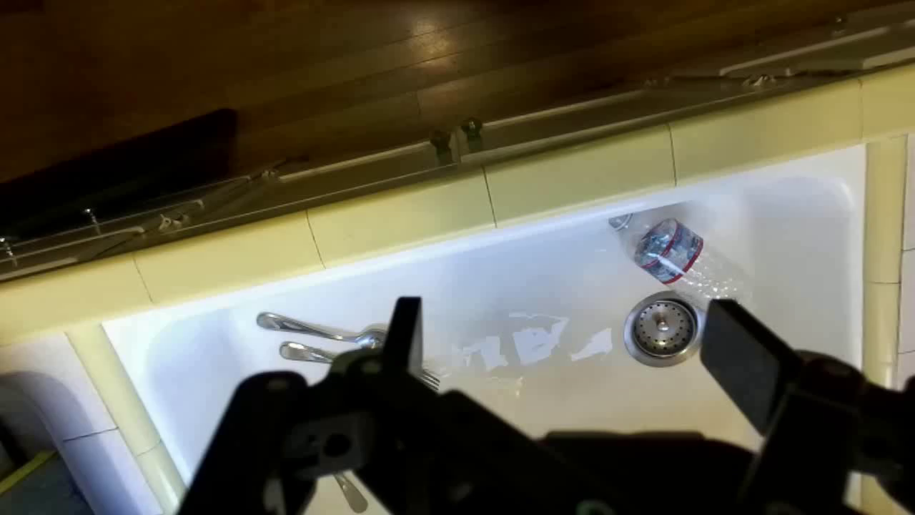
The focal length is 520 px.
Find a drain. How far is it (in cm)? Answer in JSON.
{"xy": [665, 322], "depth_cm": 70.5}
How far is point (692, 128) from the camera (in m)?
0.436
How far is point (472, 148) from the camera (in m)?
0.547
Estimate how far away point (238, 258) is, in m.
0.449
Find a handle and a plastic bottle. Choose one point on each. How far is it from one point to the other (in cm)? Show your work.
Handle: pixel (271, 320), depth ≈ 66.9 cm
Plastic bottle: pixel (668, 251), depth ≈ 61.7 cm
Gap in the image plane ≈ 49.3 cm
Depth gap = 66.9 - 61.7 = 5.2 cm
Straight-line distance = sqrt(gap in the image plane^2 + depth gap^2) = sqrt(49.3^2 + 5.2^2) = 49.6 cm
